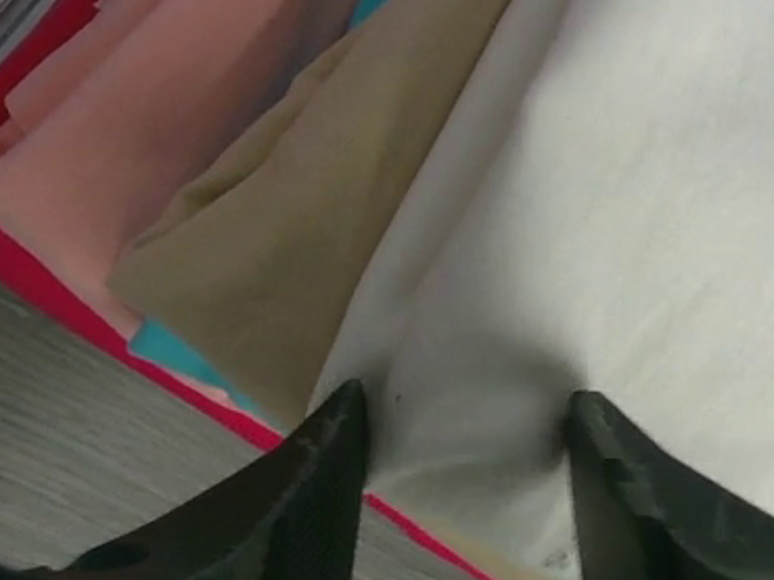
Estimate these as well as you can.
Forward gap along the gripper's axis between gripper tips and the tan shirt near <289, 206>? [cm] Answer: 2.4 cm
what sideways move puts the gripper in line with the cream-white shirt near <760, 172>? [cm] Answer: right: 5.6 cm
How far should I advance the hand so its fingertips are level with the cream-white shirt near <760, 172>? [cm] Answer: 3.8 cm
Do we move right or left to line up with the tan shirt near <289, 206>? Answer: left
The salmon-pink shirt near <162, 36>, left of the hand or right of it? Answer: left
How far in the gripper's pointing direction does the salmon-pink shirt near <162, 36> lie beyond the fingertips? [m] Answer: 0.066 m
